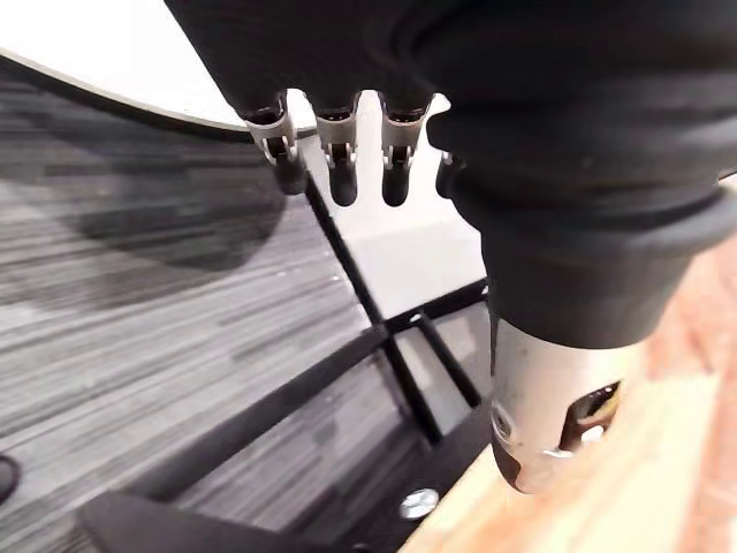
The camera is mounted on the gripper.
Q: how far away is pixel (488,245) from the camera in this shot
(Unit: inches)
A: 3.0 in
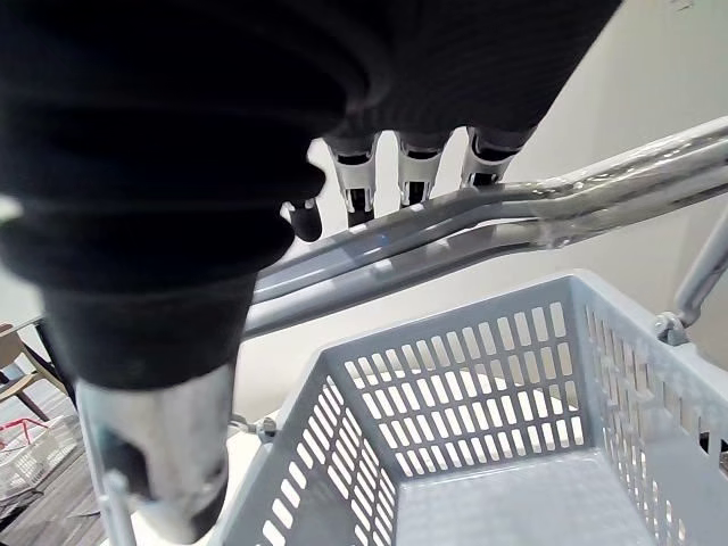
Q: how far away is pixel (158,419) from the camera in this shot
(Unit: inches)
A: 3.0 in
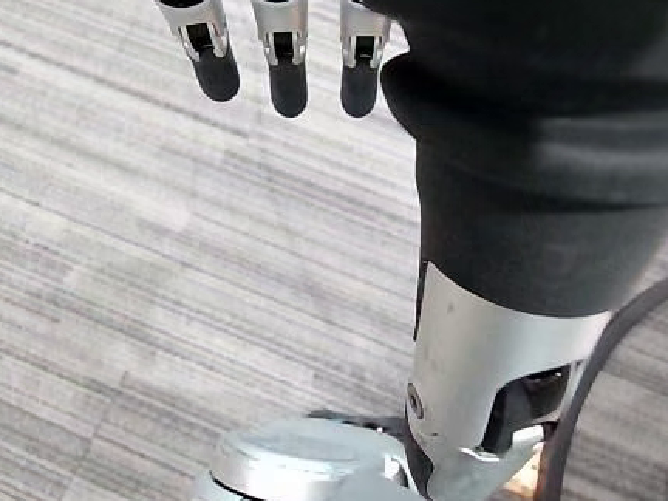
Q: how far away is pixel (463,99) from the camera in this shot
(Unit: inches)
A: 2.7 in
